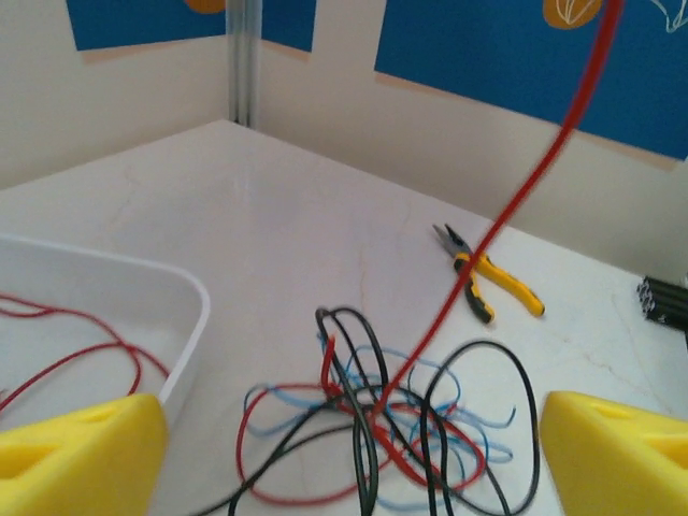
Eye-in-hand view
Q1. Which vertical edge of the frame is not the closest one to the white plastic tray at x=154, y=303, left or right?
A1. right

Q2. Which sideways error, right or left from the camera's view, does the pliers at x=453, y=242 have when the gripper is the reference?
A2. right

